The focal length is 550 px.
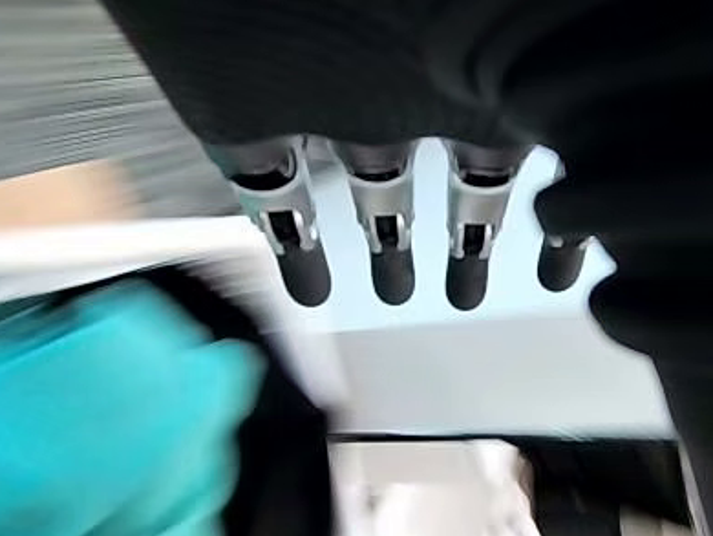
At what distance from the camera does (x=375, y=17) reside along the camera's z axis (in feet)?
0.219

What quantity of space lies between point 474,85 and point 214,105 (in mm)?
38

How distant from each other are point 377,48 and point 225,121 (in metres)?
0.029

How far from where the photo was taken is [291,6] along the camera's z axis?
0.068 metres

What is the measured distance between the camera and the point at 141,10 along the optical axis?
74 millimetres

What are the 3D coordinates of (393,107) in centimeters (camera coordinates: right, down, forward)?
(0.5, -2.2, 7.9)

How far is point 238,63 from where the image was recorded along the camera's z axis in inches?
3.06

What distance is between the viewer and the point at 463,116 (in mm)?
79

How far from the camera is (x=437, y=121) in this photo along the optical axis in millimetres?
82

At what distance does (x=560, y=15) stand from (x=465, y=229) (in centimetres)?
9.5

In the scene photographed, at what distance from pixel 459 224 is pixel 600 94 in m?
0.090

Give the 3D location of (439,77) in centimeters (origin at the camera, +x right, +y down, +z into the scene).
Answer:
(1.1, -2.3, 7.2)

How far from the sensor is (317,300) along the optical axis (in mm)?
173

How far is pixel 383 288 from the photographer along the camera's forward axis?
183 mm

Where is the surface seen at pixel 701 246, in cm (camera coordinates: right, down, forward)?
(3.6, -0.2, 5.5)

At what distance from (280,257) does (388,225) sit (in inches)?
1.21

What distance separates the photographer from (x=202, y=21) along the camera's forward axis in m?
0.073
